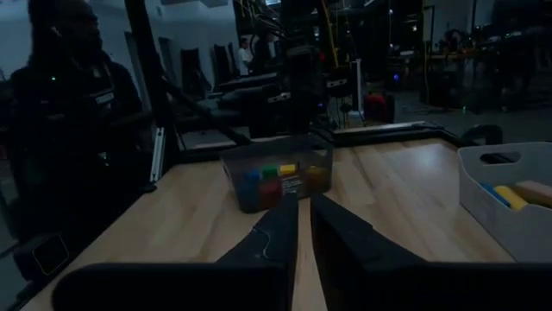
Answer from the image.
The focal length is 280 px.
How far are you from the yellow block at (501, 190)? Measure from the fingertips. Answer in centimetres. Answer: 41.1cm.
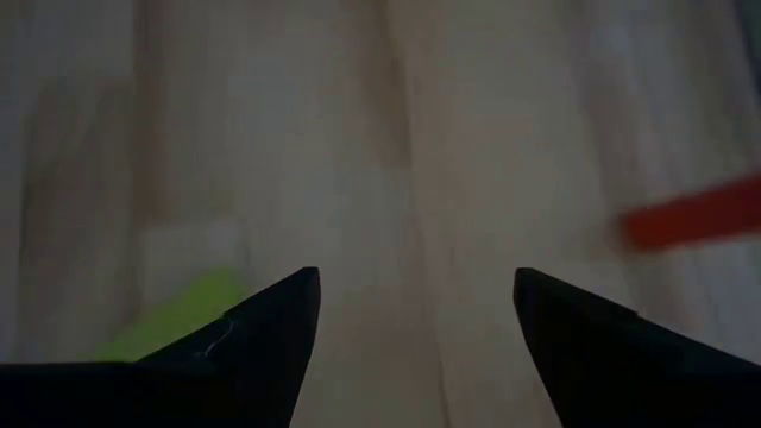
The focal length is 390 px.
How far are you from the red bar at (715, 214)? Measure from the fingertips. Answer in centimetres. Answer: 15.0cm.
